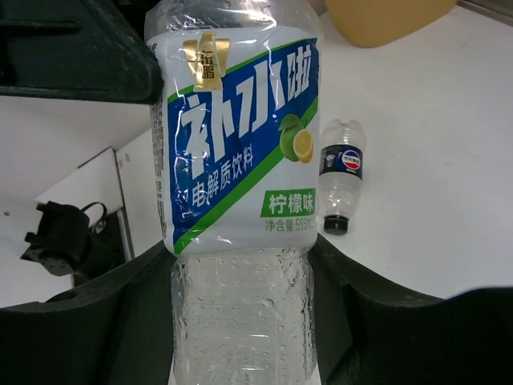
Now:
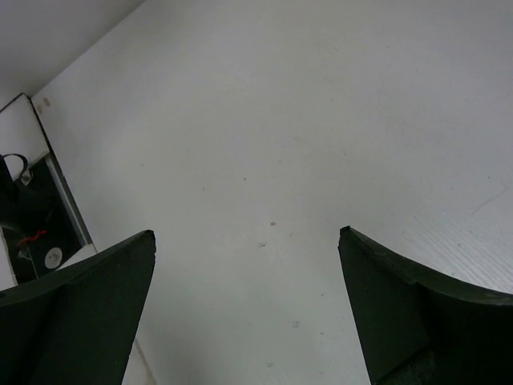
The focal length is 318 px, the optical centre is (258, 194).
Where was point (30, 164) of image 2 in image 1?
[107, 214]
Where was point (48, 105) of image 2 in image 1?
[128, 161]
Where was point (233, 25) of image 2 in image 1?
hidden
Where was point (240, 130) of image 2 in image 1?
hidden
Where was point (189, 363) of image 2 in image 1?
out of view
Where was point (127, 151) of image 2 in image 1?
hidden
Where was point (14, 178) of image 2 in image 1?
[91, 225]
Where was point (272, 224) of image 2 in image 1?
hidden
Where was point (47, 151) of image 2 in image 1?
[121, 206]
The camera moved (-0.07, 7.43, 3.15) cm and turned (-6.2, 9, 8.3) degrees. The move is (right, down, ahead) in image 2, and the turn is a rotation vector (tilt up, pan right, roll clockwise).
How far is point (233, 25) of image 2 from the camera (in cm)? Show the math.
Match in image 1: hidden, so can't triangulate
Depth ≈ 50.2 cm
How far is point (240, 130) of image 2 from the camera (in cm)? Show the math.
Match in image 1: hidden, so can't triangulate
Depth ≈ 42.1 cm
